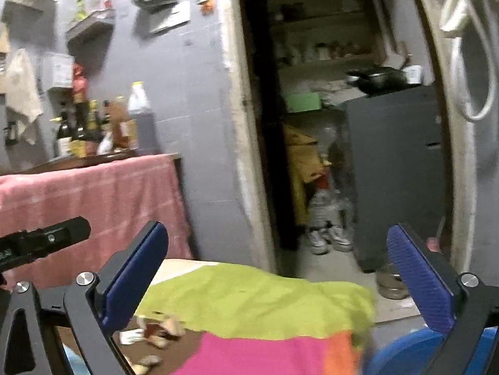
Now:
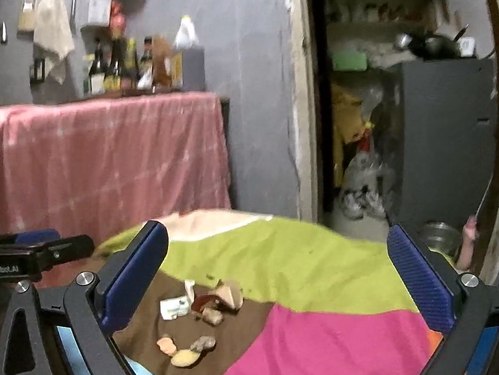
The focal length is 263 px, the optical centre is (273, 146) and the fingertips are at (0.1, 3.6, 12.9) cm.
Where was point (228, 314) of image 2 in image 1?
[170, 339]
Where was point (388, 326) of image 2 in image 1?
[291, 349]
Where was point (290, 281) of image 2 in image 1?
[222, 314]
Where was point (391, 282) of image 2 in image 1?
[300, 314]
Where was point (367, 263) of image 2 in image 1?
[286, 298]
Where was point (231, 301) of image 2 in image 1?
[172, 331]
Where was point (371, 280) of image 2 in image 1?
[286, 312]
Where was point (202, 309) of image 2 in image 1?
[151, 336]
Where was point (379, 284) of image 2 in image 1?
[291, 315]
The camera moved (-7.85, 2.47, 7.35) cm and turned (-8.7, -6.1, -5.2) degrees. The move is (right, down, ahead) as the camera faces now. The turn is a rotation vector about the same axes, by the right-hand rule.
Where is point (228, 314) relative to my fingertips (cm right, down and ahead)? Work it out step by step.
In image 1: (170, 339)
Lens distortion: too large to triangulate
Estimated depth ≈ 23.6 cm
Right of the camera ≈ -4.8 cm
Down from the camera ≈ 17.8 cm
From the fingertips = (right, down, depth) − fingertips = (-4.8, 17.8, 23.6) − (0.1, 3.6, 12.9) = (-4.9, 14.2, 10.7) cm
Would the fingertips close on that exact spot? no
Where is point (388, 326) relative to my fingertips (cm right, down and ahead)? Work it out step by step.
In image 1: (291, 349)
Lens distortion: too large to triangulate
Estimated depth ≈ 18.4 cm
Right of the camera ≈ 10.6 cm
Down from the camera ≈ 16.6 cm
From the fingertips = (right, down, depth) − fingertips = (10.6, 16.6, 18.4) − (0.1, 3.6, 12.9) = (10.5, 13.0, 5.5) cm
Would the fingertips close on that exact spot? no
